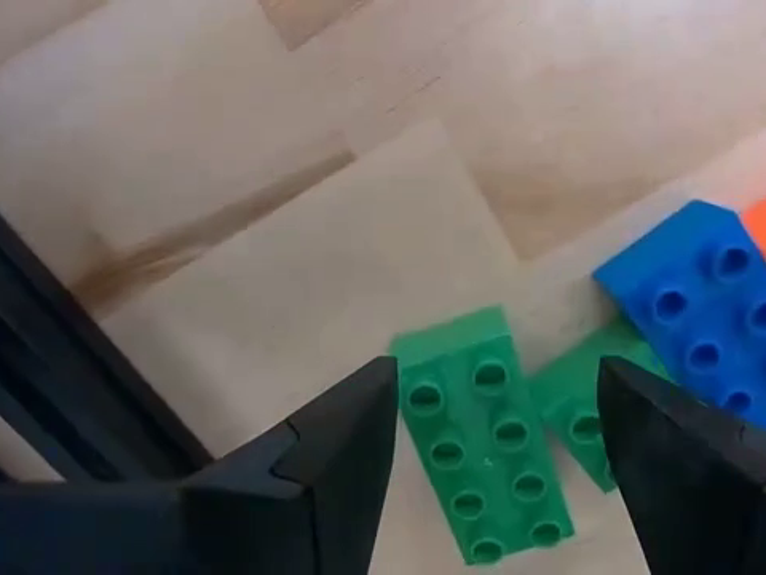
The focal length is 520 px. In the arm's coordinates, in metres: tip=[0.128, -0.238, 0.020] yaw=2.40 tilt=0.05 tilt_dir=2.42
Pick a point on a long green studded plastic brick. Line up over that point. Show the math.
Long green studded plastic brick: pixel (477, 432)
Going straight down, the gripper lands at: (499, 364)
Offset right in the image ~ -0.004 m
Offset up in the image ~ -0.018 m
Image right, in the arm's axes = (cos(yaw), sin(yaw)) = (cos(2.40), sin(2.40)) = (-0.737, 0.675)
Image up, in the arm's axes = (-sin(yaw), cos(yaw)) = (-0.675, -0.737)
Move = offset right * image right + offset up * image up = -0.004 * (-0.737, 0.675) + (-0.018) * (-0.675, -0.737) = (0.015, 0.011) m
Target = tip + move = (0.128, -0.238) + (0.015, 0.011) = (0.143, -0.227) m
Distance to move = sqrt(0.015**2 + 0.011**2) = 0.019 m
Lined up before the move (within 0.02 m)? 0.019 < 0.02, so yes
